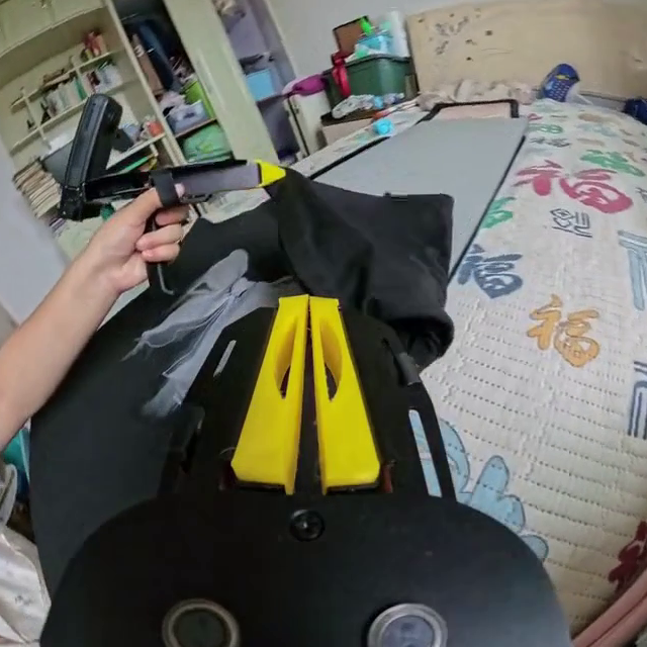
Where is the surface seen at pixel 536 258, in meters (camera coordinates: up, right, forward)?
(0.095, 0.333, 0.367)

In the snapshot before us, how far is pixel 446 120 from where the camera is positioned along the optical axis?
1255 mm

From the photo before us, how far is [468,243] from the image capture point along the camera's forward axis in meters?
0.438

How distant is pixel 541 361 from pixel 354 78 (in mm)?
3081

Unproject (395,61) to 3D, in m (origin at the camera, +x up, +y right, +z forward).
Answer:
(2.518, 0.758, 1.995)

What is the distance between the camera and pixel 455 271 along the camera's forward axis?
40.4cm

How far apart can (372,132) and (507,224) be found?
1.440 metres

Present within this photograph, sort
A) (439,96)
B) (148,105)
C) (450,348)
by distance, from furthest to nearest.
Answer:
(148,105)
(439,96)
(450,348)

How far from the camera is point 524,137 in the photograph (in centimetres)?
80.1

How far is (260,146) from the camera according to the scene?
3.354m

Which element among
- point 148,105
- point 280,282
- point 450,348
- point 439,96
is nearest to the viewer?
point 450,348

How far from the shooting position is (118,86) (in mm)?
2238

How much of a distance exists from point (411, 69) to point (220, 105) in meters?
2.326

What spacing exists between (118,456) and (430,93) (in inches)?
106.69

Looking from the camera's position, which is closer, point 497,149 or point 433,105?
point 497,149

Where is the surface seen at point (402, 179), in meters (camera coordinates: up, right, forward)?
(0.397, 0.227, 0.717)

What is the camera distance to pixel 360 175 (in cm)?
83.9

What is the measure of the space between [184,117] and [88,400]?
3.688 meters

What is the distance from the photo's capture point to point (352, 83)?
2.211 metres

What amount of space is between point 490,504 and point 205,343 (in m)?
0.427

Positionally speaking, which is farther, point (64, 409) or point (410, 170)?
point (410, 170)

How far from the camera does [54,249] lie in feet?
8.668
